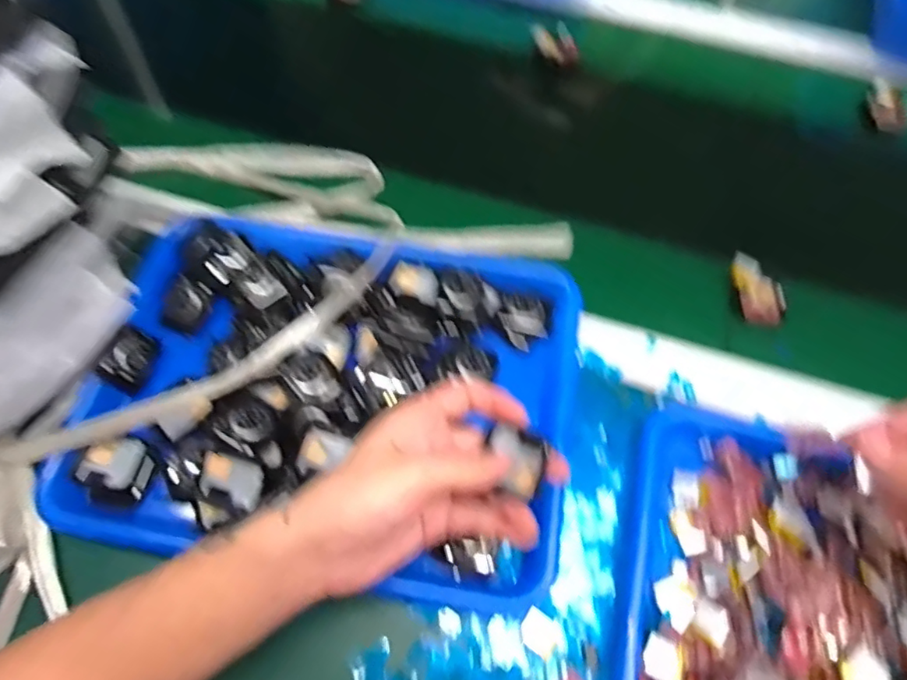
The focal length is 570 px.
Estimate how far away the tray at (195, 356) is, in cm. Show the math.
Endpoints: (37, 471), (559, 547)
Real size ≈ 37.6 cm
Apparent size = √((559 − 37)² + (547 − 471)²) = 528 px
Depth = focal length × real size ÷ apparent size = 570 × 37.6 ÷ 528 = 40.6 cm
